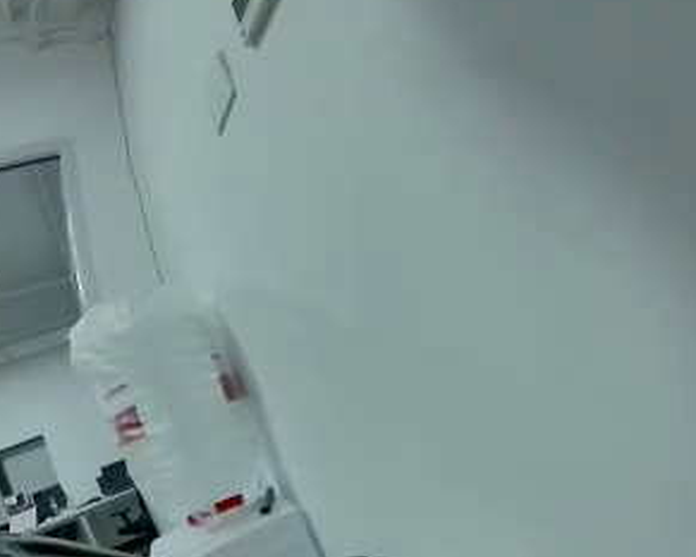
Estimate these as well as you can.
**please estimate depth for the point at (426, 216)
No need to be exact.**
I'd estimate 24 cm.

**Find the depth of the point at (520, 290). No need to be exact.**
Its depth is about 19 cm.

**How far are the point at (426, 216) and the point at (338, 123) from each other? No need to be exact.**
Approximately 12 cm.

